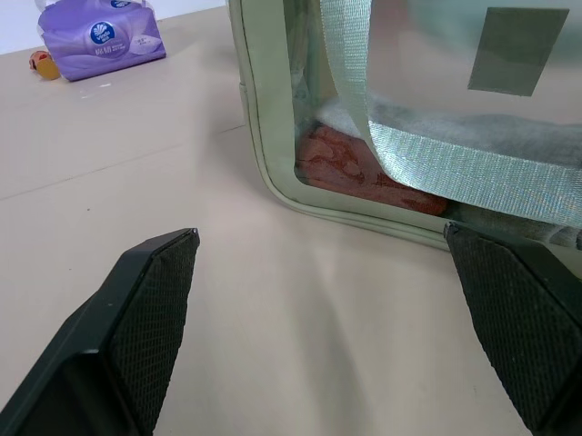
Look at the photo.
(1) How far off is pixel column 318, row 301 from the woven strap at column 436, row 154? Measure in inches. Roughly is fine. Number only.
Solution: 3
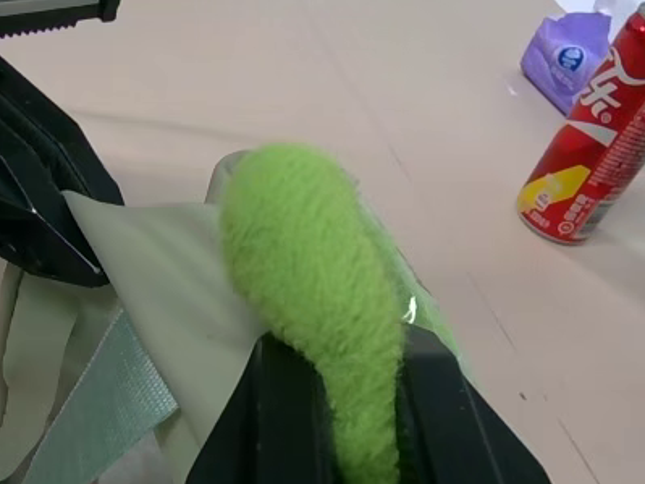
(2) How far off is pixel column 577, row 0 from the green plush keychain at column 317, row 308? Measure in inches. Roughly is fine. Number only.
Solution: 32
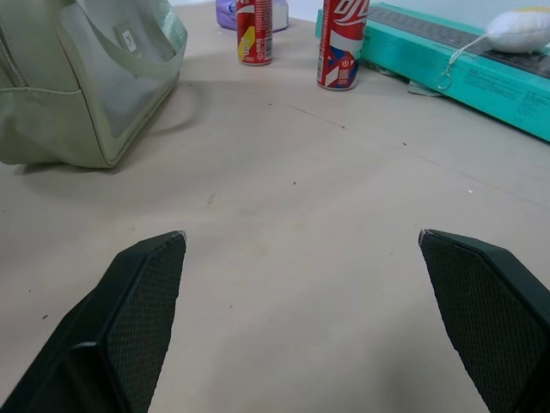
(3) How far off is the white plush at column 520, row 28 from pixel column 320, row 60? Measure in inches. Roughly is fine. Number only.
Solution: 9
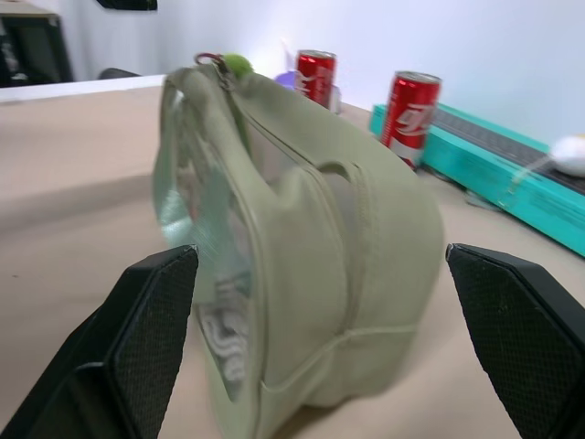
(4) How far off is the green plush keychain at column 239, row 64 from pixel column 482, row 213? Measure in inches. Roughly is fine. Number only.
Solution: 14
